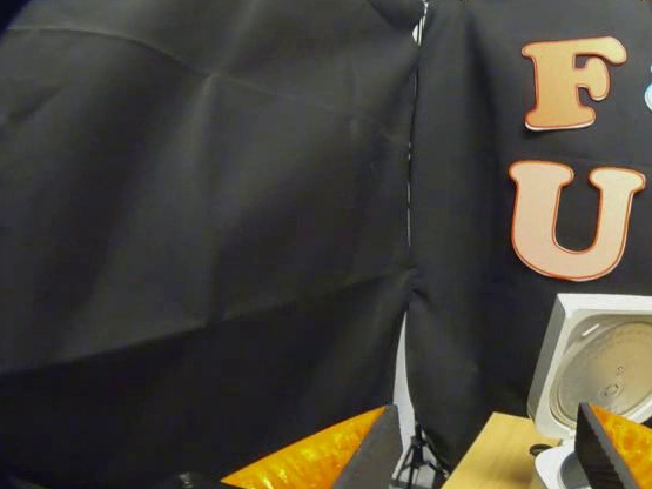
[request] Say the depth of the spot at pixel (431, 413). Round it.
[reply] ~99 cm.
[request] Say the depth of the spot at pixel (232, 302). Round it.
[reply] ~55 cm.
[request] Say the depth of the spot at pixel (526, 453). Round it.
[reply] ~56 cm.
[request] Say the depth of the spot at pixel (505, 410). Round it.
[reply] ~86 cm.
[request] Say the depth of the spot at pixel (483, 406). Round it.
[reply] ~93 cm.
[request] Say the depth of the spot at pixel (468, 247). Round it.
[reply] ~90 cm.
